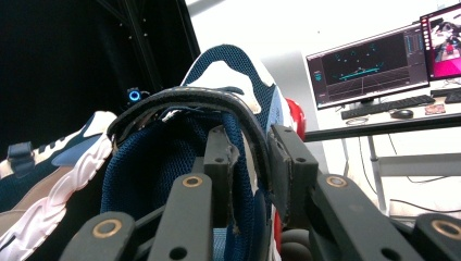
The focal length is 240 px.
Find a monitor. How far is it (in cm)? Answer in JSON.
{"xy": [370, 69], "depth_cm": 140.5}
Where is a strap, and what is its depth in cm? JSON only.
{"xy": [183, 96], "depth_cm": 9.4}
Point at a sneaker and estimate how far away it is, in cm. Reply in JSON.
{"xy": [47, 171], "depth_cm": 28.9}
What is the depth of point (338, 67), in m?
1.459
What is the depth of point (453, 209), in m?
1.447
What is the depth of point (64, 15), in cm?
113.2
